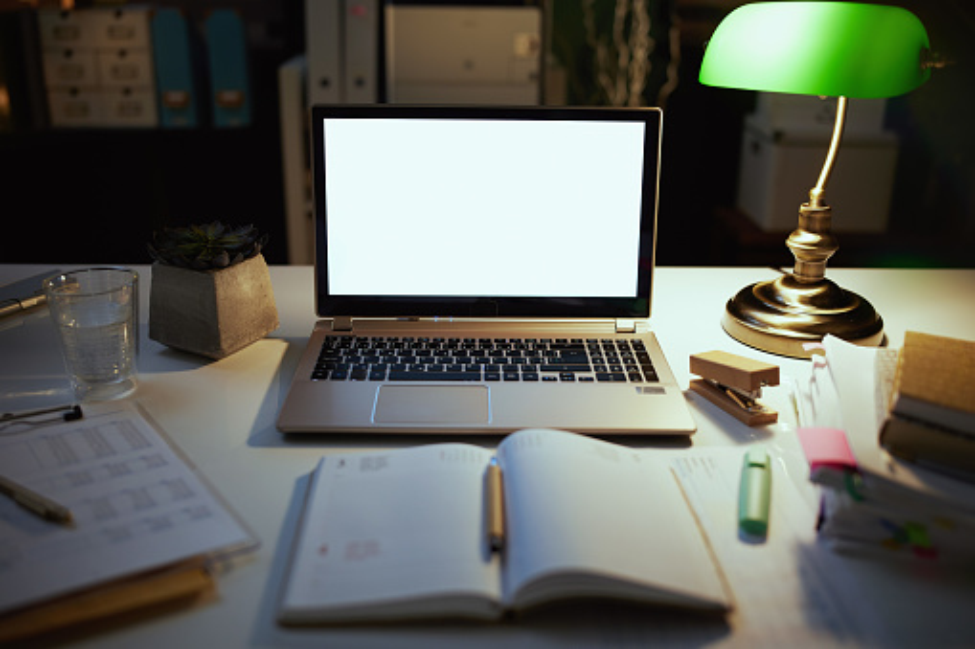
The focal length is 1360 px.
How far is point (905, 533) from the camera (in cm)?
114.0
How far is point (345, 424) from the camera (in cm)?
129.6
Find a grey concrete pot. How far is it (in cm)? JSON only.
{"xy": [211, 307], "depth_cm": 142.6}
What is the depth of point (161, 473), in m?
1.211
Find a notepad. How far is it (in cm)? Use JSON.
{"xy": [453, 556], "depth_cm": 109.9}
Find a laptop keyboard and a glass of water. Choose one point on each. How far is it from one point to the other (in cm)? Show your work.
Laptop keyboard: pixel (485, 358), depth ≈ 142.0 cm
Glass of water: pixel (96, 330), depth ≈ 135.5 cm
Offset across the image ≈ 38.7 cm
Depth offset = 142.0 - 135.5 = 6.5 cm
Total distance = √(offset across the image² + depth offset²) = √(38.7² + 6.5²) = 39.2 cm
